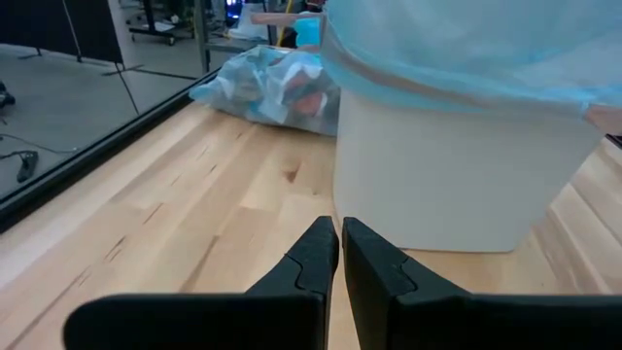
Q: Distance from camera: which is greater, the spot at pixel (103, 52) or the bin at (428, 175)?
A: spot at pixel (103, 52)
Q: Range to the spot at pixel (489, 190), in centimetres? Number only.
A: 24.9
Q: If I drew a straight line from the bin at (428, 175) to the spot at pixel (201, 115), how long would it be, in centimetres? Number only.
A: 38.4
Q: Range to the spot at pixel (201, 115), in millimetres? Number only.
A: 502
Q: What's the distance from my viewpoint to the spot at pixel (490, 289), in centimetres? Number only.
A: 27.2
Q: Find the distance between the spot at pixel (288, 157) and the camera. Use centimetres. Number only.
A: 41.8
